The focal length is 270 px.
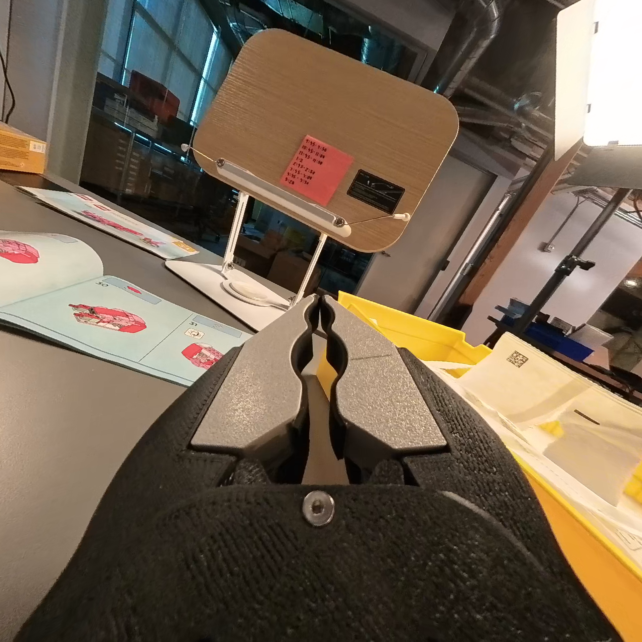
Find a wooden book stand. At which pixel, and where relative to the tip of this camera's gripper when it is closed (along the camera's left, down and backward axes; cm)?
(323, 114), offset (-0.3, -28.0, -23.0)

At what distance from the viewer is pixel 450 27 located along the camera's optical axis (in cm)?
225.0

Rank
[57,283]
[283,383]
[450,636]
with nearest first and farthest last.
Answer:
[450,636]
[283,383]
[57,283]

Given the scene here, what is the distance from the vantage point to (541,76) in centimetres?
241.3

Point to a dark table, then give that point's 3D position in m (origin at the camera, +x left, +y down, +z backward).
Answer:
(69,434), at (0.133, 0.060, -0.142)

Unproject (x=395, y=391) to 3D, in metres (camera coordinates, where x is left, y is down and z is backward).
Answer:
(-0.022, 0.021, -0.079)

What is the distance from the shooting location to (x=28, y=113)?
92.92 inches

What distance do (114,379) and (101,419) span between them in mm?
35

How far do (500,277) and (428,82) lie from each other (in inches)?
112.45

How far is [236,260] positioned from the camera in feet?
10.125

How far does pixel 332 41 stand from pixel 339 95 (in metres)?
4.173

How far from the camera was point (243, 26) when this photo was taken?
11.969ft

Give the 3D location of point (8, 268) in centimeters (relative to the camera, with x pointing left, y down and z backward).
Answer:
(23.4, -3.9, -20.1)

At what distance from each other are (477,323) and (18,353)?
16.158 ft

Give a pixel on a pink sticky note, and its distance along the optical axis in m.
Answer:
(316, 168), 0.380 m

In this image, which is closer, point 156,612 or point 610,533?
point 156,612

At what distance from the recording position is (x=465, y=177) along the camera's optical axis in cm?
359.9

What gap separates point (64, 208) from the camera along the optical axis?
1.344ft

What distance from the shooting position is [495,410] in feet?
0.826

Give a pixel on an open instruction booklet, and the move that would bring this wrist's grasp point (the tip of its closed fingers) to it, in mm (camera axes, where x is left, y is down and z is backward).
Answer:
[104,323], offset (183, 15, -75)

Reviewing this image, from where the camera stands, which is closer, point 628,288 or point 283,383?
point 283,383
